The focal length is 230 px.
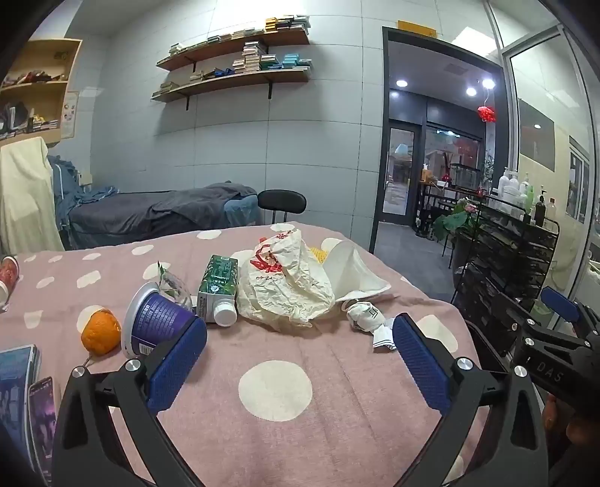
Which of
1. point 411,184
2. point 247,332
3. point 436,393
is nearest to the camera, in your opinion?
point 436,393

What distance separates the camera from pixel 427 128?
352.0 cm

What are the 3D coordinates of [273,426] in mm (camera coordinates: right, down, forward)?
(-22, 140, 145)

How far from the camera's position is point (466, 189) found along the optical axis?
357.5 centimetres

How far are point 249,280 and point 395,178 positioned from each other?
4505 millimetres

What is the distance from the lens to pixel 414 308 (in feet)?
0.960

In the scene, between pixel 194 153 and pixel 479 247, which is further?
pixel 194 153

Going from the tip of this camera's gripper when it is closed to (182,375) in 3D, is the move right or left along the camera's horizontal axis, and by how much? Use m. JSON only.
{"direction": "left", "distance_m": 0.049}

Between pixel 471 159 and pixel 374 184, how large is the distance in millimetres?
4026

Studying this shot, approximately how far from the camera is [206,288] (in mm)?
258

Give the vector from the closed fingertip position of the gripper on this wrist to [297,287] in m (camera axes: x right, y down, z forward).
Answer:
(-0.004, 0.010, 0.156)

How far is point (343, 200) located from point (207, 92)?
4.234 ft

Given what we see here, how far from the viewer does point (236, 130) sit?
138.1 centimetres

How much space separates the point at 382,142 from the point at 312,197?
1.897ft

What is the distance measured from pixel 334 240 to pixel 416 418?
421mm

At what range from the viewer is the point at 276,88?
1.229 meters

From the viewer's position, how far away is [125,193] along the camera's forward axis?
172.8 cm

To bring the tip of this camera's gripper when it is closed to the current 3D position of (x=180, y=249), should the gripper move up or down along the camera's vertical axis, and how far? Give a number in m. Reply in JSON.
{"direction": "up", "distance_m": 0.040}

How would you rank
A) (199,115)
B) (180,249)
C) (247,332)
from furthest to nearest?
(199,115), (180,249), (247,332)

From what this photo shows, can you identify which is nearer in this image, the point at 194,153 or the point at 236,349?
the point at 236,349

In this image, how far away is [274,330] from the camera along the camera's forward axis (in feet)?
0.884

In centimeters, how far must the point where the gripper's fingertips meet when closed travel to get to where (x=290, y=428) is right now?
10.7

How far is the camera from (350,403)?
6.41 inches

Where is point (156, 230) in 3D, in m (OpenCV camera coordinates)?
(-0.662, -0.096, 0.906)

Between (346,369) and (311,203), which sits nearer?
(346,369)

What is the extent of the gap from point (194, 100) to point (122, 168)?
1.071m

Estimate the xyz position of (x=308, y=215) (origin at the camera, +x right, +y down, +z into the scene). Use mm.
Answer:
(51, -237, 1509)
